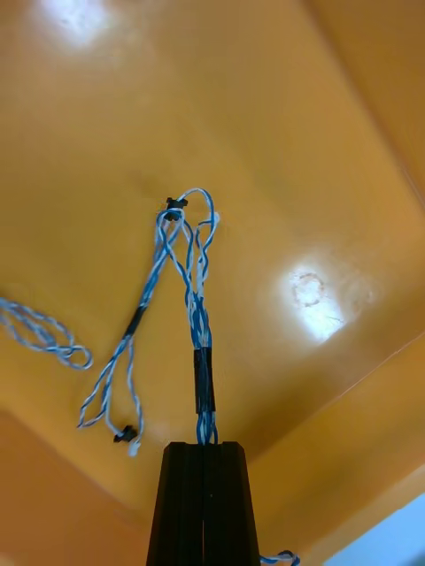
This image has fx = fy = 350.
Q1. Tell me the distance between the camera and pixel (67, 345). Answer in millimetres. A rough figure will do. Reply in plain English.
A1. That's 198 mm.

Q2. What's the as-the-crow-flies distance from pixel (195, 121) to pixel (386, 516)? Answer in millimetres. A rough figure will do. Reply in plain English.
A2. About 220 mm, straight-line.

Q3. What's the camera depth reading for pixel (342, 285)? Answer in millimetres. A rough figure will do. Reply in plain English.
A3. That's 209 mm.

Q4. Please report the distance between the lens and pixel (386, 516). Answer in millimetres. A rough figure will do. Reply in plain English.
A4. Depth: 172 mm.

Q5. Depth to pixel (195, 121), please. Answer in millimetres. A rough figure will do. Reply in plain English.
A5. Its depth is about 176 mm.

